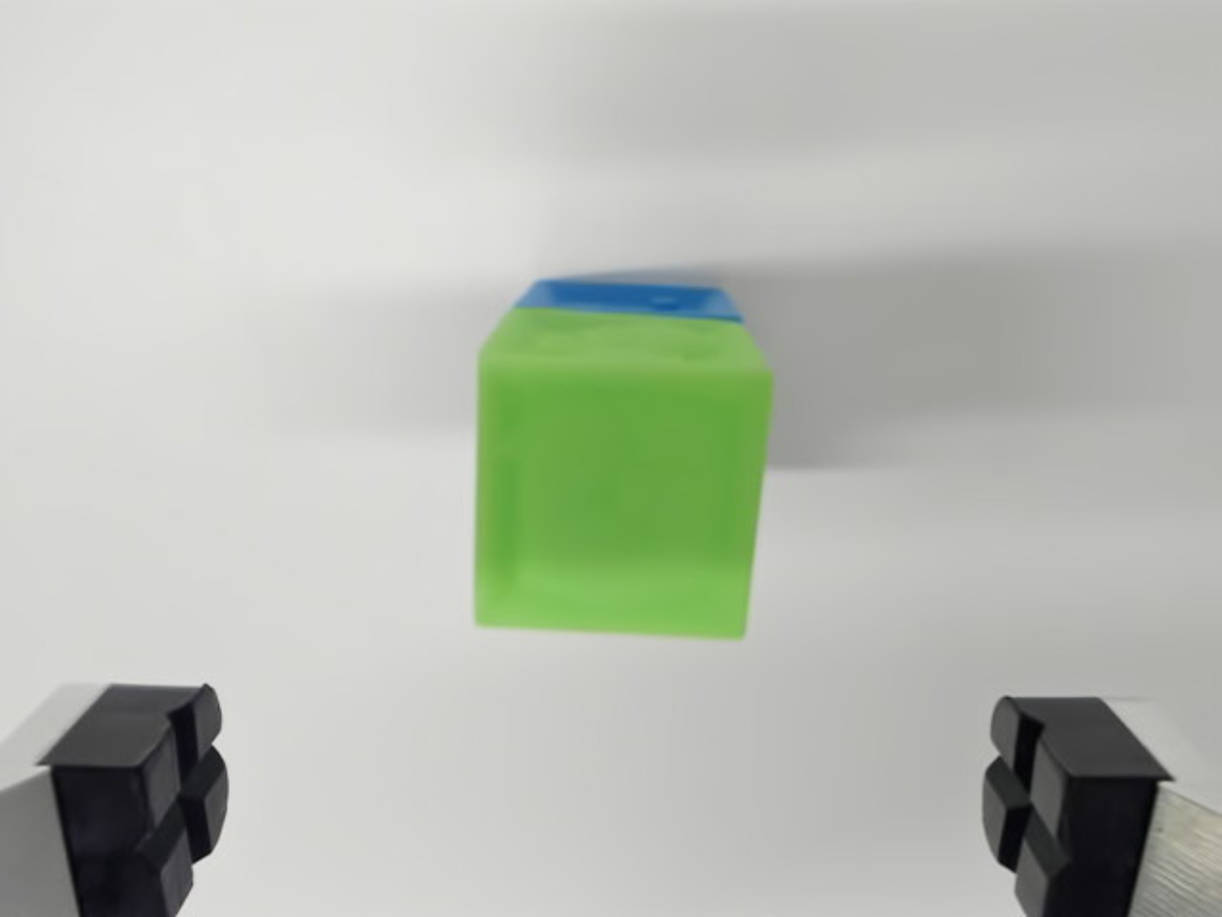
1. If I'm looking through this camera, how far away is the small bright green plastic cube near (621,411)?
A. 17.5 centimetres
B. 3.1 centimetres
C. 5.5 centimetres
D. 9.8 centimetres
A. 17.5 centimetres
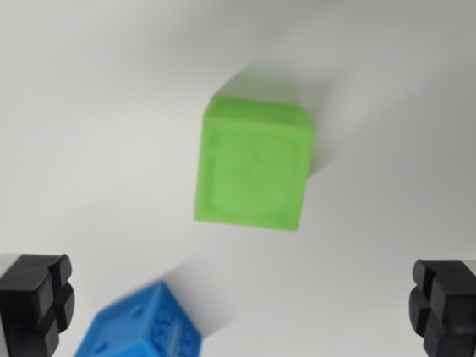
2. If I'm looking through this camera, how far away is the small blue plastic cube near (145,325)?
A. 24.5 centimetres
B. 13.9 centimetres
A. 24.5 centimetres
